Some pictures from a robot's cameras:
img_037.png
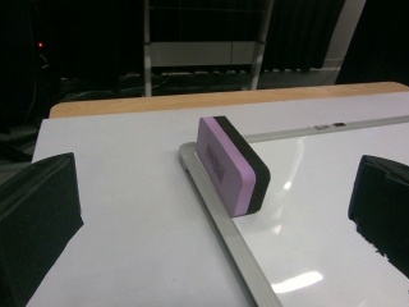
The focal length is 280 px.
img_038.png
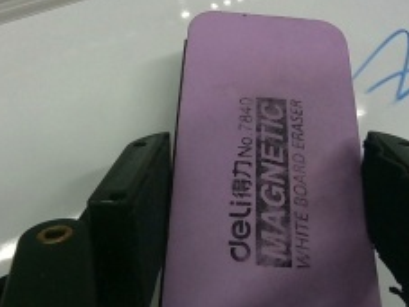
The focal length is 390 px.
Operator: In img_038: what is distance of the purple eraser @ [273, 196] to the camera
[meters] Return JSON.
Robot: {"value_m": 0.09}
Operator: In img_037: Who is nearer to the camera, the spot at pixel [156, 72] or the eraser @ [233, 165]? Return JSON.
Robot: {"value": "eraser @ [233, 165]"}
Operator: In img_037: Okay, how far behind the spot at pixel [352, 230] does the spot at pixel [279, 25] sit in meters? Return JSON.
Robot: {"value_m": 2.01}
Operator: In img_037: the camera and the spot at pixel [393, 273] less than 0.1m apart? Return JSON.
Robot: {"value": false}
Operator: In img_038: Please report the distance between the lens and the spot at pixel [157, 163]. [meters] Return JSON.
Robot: {"value_m": 0.09}
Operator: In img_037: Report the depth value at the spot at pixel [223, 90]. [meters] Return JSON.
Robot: {"value_m": 2.07}
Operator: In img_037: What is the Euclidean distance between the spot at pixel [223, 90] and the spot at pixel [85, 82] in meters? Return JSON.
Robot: {"value_m": 0.96}
